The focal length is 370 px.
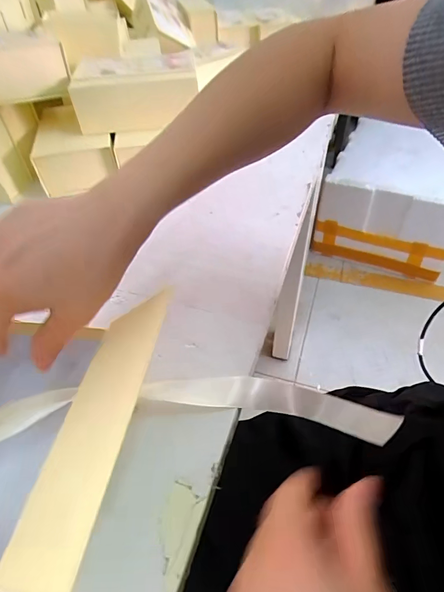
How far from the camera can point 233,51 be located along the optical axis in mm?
722

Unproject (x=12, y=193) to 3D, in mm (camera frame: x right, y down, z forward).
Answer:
(-289, -142, 510)

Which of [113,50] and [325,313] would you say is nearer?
[113,50]

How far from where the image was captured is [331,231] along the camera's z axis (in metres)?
1.400

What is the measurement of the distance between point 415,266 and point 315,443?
1.223m

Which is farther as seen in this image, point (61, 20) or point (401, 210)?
point (401, 210)

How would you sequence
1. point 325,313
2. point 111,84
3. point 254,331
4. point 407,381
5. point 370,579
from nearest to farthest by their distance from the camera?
point 370,579, point 254,331, point 111,84, point 407,381, point 325,313

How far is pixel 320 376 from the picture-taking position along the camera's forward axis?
1.187 metres

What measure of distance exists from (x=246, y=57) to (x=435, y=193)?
3.703 feet

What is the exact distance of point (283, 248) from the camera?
414 millimetres

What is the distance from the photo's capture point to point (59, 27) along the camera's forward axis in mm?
560

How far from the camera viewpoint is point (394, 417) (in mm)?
303

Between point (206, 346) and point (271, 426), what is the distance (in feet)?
0.311

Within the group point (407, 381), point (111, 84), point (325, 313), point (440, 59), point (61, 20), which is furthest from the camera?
point (325, 313)

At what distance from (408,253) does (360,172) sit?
349mm

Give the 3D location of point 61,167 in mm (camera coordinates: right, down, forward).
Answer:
(-209, -168, 480)

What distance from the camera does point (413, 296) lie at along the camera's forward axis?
1336 millimetres

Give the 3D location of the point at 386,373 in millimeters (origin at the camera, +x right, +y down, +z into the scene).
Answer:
(526, 249, 1180)

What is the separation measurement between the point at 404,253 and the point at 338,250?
0.764 ft

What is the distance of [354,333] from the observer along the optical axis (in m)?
1.238

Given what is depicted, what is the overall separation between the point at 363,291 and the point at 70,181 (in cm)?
115.0

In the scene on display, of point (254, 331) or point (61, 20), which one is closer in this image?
point (254, 331)

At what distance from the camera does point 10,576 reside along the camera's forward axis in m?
0.167
